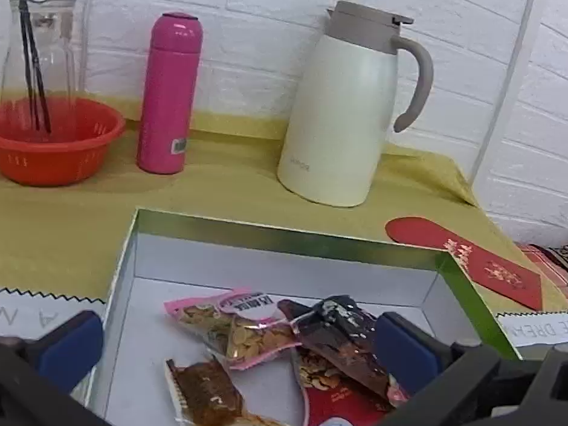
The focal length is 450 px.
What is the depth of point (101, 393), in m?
0.228
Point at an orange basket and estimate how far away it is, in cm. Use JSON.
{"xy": [32, 164], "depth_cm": 43.9}
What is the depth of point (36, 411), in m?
0.066
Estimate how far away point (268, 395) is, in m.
0.283
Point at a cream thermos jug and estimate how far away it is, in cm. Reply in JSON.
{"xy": [341, 117], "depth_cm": 53.2}
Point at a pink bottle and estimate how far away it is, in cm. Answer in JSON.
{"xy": [176, 32], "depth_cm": 48.4}
